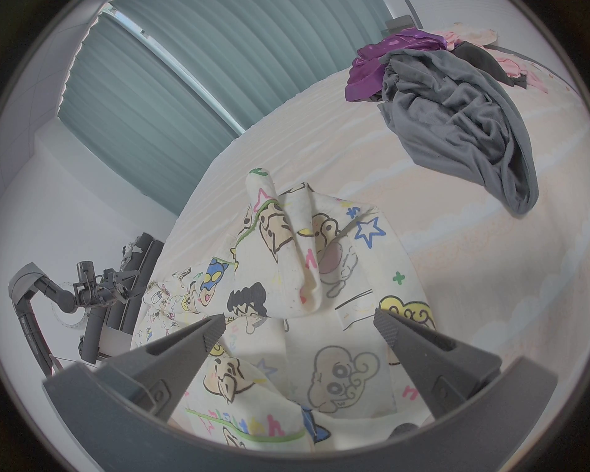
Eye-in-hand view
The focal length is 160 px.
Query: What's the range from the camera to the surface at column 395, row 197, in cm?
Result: 12.2 cm.
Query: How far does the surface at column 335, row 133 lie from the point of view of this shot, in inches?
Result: 9.5 in.
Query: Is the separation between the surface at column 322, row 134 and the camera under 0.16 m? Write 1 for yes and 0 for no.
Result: 0
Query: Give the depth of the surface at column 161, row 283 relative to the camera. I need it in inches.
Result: 14.3 in.
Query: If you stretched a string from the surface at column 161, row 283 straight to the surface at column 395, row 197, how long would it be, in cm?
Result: 55.2 cm.
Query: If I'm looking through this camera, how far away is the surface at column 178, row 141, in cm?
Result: 129.4 cm.
